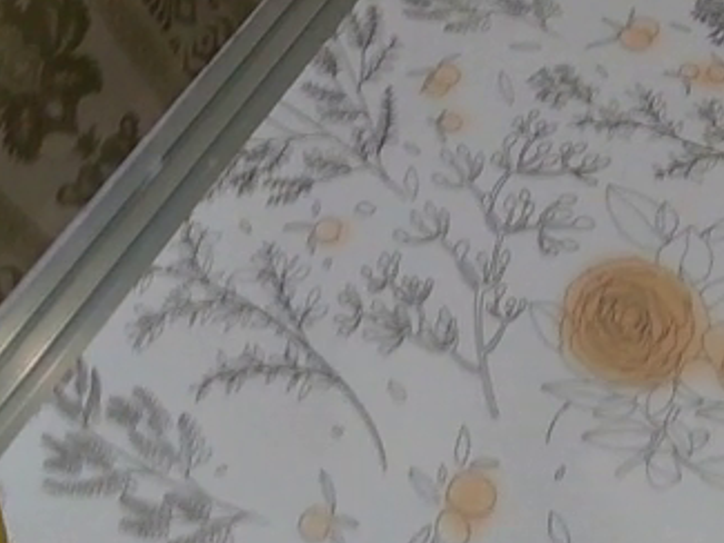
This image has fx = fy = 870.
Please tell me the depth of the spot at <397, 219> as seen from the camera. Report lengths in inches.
The spot at <397, 219> sits about 10.8 inches away.
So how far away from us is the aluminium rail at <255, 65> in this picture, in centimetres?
Approximately 32.1 centimetres.
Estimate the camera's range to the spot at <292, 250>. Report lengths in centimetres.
Approximately 27.9 centimetres.
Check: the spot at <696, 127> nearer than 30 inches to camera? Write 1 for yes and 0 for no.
1
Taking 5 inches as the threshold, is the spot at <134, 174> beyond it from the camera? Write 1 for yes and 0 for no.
1
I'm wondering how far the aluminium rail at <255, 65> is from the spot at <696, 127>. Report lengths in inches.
I'd say 6.3 inches.
